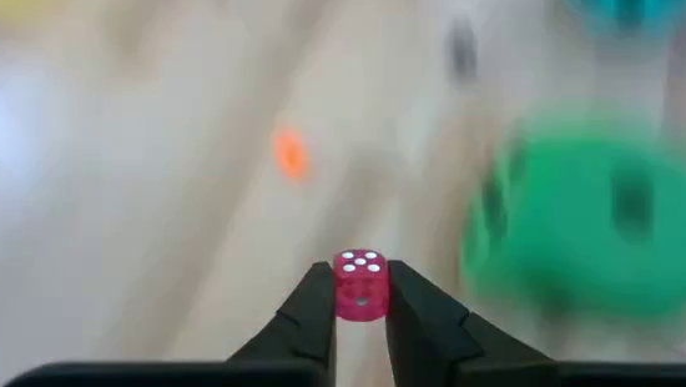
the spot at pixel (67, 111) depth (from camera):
24.9 centimetres
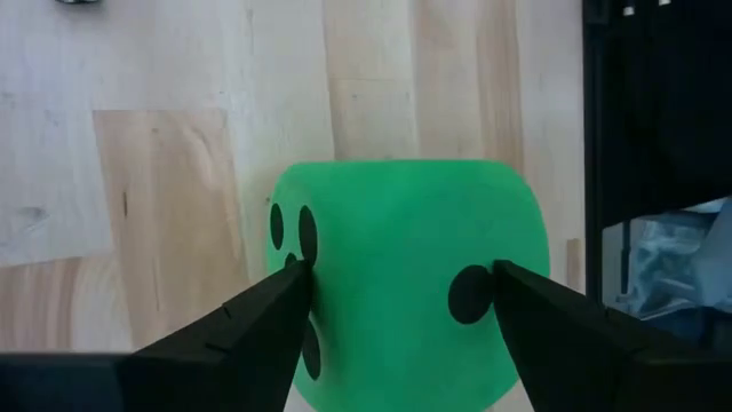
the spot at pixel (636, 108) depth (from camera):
25.1 centimetres
